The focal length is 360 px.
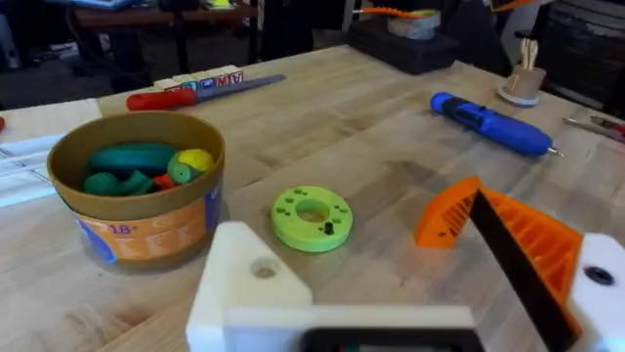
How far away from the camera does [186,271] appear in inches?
12.96

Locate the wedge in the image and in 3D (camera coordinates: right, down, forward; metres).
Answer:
[441, 222], at (0.136, 0.044, 0.367)

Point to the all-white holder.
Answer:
(249, 285)

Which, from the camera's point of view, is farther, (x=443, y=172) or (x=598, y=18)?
(x=598, y=18)

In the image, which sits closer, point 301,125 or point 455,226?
point 455,226

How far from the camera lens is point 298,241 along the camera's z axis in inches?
14.04

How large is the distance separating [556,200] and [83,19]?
1438mm

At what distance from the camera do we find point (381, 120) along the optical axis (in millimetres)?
614

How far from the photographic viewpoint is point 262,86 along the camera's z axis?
669mm

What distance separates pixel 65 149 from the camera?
0.31m

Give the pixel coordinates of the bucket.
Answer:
(138, 197)

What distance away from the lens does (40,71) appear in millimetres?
2570

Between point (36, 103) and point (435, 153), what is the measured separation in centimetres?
258.8

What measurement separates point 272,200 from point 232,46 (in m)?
3.29

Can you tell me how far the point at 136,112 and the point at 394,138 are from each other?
14.79 inches

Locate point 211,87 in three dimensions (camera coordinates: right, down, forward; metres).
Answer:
(-0.168, -0.157, 0.608)

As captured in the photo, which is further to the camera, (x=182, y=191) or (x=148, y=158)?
(x=148, y=158)

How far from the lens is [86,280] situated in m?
0.31

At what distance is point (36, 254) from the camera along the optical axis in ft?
1.07

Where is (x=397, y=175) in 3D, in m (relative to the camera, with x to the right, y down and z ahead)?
(0.121, -0.006, 0.489)
